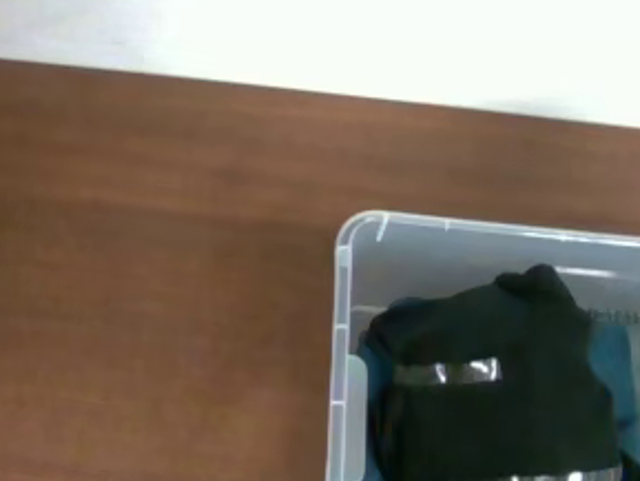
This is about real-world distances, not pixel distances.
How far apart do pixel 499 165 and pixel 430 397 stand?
0.304 m

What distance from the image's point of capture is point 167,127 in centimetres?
68.5

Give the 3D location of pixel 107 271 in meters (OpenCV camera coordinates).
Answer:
(-0.185, 0.027, 0.608)

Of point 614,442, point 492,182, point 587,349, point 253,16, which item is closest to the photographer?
point 614,442

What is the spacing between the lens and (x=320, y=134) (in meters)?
0.698

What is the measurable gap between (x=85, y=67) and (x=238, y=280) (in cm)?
27.7

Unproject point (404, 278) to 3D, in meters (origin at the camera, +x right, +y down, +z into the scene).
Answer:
(0.063, 0.030, 0.560)

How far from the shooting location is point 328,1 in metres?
0.621

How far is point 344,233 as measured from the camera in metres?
0.495

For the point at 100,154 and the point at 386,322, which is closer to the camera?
the point at 386,322

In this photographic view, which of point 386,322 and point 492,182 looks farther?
point 492,182

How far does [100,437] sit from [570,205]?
0.465 m

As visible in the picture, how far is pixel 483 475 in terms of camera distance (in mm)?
437

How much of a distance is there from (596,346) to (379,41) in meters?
0.319

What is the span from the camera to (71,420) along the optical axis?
54.5 centimetres

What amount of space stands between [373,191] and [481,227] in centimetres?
17.2

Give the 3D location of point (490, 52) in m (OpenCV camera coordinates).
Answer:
(0.147, -0.164, 0.662)

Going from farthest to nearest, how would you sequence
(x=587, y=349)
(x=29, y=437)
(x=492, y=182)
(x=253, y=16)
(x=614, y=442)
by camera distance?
1. (x=492, y=182)
2. (x=253, y=16)
3. (x=29, y=437)
4. (x=587, y=349)
5. (x=614, y=442)

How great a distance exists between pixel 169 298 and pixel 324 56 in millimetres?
265

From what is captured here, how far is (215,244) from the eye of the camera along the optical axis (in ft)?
2.071

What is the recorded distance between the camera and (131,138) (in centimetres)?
67.5

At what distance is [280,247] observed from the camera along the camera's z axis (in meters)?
0.636

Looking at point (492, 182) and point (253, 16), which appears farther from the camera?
point (492, 182)
